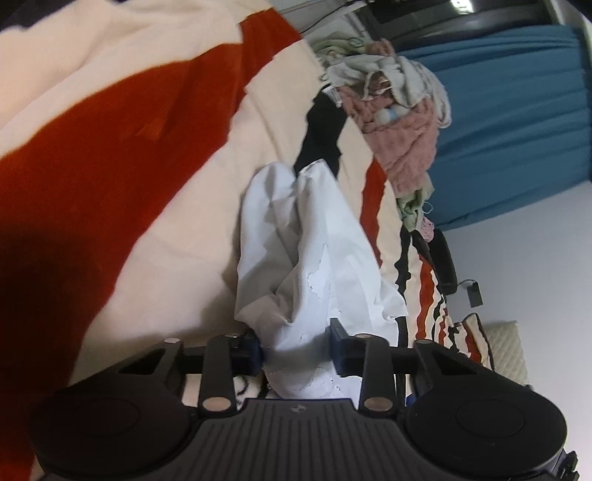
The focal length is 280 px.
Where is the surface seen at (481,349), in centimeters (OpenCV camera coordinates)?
(97.6, 48.7, 118.5)

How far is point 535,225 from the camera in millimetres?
1553

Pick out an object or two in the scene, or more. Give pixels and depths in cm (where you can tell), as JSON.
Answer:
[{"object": "white shirt", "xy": [318, 241]}, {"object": "quilted pillow", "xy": [507, 348], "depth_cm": 118.5}]

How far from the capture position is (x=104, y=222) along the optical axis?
0.350 ft

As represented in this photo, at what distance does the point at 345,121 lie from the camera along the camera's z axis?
535 millimetres

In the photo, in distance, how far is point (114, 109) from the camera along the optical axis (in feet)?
0.354

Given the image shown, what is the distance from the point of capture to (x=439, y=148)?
5.199 ft

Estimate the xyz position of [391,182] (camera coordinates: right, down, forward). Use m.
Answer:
(0.435, -0.358, 1.225)

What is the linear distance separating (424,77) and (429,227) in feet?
3.109

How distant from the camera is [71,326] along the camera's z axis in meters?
0.085

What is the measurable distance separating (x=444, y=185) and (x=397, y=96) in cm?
102.6

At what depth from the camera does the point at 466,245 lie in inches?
74.65

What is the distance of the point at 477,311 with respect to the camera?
5.089 feet

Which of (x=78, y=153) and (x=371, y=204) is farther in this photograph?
(x=371, y=204)

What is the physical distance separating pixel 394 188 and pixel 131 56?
1290mm

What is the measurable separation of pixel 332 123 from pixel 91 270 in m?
0.490
